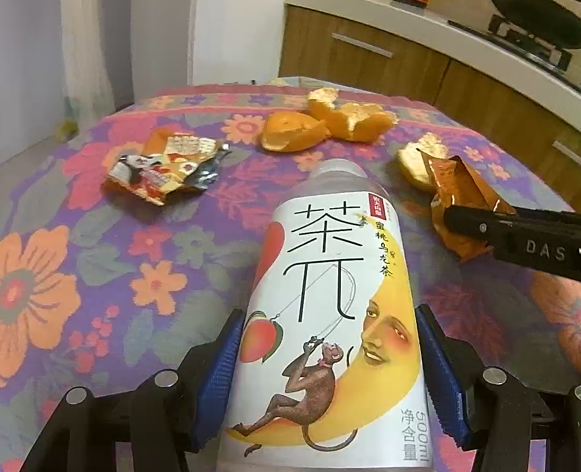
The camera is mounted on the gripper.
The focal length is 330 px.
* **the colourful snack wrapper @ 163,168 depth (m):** 0.197
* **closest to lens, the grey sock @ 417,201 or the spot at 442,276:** not in the image
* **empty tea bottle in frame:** Y
